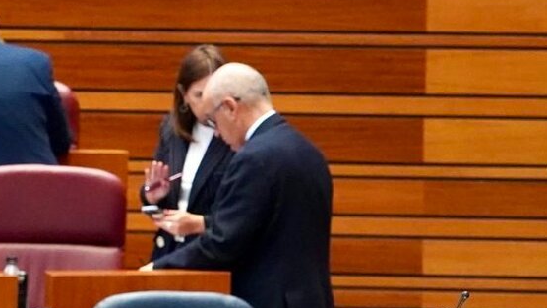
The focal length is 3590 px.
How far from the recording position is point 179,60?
1399cm

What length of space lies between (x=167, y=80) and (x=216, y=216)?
196 inches

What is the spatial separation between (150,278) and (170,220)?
50 cm

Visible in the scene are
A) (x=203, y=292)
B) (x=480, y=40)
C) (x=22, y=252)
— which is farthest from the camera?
(x=480, y=40)

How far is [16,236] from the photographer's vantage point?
10.3m

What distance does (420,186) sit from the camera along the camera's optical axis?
13.8 m

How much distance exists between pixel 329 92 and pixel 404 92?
298 mm

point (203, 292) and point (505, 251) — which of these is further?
point (505, 251)

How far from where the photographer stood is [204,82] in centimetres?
1026

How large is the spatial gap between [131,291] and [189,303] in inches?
23.4

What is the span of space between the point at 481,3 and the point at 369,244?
1031 millimetres

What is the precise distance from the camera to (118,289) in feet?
29.5

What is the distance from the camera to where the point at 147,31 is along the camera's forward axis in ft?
45.9

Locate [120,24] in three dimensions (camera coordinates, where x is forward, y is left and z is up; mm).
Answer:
(14007, 597, 507)

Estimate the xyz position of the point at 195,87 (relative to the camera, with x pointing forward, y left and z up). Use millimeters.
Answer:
(10323, 225, 192)

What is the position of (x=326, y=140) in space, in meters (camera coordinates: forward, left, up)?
(13.88, -0.20, 0.05)

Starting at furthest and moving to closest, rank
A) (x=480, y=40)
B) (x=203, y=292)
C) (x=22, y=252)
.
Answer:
1. (x=480, y=40)
2. (x=22, y=252)
3. (x=203, y=292)

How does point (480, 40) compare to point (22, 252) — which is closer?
point (22, 252)

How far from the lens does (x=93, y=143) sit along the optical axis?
1406 cm

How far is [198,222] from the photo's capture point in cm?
947

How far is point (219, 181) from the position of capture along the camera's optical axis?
9.97m

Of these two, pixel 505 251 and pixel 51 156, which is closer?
pixel 51 156

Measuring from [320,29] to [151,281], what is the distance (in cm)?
494
